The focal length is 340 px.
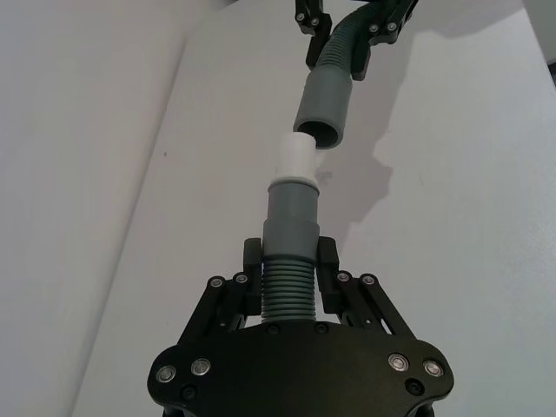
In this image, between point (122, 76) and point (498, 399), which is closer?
point (498, 399)

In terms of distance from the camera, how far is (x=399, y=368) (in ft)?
0.342

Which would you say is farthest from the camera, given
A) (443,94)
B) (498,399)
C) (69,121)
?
(69,121)

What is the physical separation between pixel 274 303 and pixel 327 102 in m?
0.110

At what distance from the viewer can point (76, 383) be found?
1.261 feet

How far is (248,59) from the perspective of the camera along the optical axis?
599mm

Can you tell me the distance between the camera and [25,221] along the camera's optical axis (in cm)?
37.8

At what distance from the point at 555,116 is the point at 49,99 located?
1.802 ft

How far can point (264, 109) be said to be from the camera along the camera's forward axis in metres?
0.499

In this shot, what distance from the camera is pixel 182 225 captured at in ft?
1.402

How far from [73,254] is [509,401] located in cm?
45.6

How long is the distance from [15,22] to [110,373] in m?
0.426

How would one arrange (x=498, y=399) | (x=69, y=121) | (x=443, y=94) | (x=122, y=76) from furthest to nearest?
(x=122, y=76)
(x=69, y=121)
(x=443, y=94)
(x=498, y=399)

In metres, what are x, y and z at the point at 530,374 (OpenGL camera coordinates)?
(0.159, -0.104, -0.213)

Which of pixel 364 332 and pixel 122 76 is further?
pixel 122 76

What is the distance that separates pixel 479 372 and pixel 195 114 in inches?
20.12

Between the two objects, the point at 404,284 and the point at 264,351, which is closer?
the point at 264,351

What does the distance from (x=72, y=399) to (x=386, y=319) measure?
397 millimetres

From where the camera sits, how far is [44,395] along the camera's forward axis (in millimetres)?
370

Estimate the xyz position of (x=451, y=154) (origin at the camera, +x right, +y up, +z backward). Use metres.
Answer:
(0.162, 0.052, -0.316)

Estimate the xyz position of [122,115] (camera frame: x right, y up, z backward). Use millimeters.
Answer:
(-249, 151, -548)

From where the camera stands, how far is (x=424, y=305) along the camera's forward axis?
26.3 cm

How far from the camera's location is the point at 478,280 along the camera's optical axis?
0.833 ft
